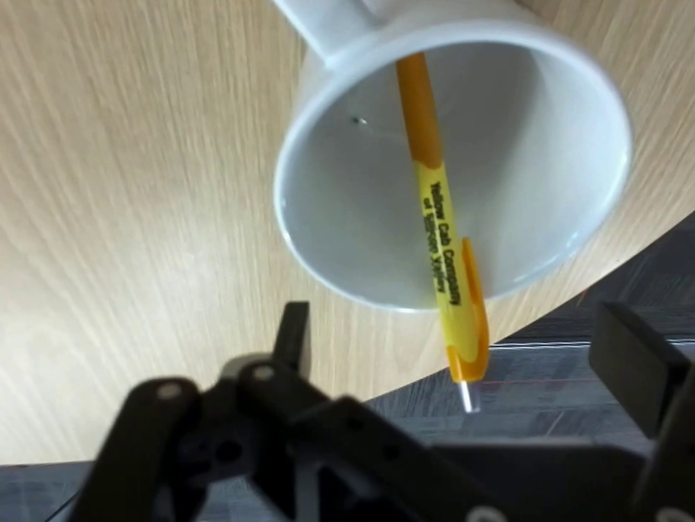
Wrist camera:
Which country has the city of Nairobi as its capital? Kenya
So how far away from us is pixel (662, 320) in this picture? It's roughly 166.5 centimetres from the lens.
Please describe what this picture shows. The picture shows a yellow and orange pen resting in a white mug on a light wood-grain table, with the black parts of a gripper visible along the lower edge and a dark floor beyond the table.
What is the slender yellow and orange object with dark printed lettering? It is a pen.
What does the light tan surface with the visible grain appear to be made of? It appears to be made of wood or a wood-look laminate.
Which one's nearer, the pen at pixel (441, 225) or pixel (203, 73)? The closer one is the pen at pixel (441, 225).
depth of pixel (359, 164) Roughly 18.9 centimetres from the viewpoint.
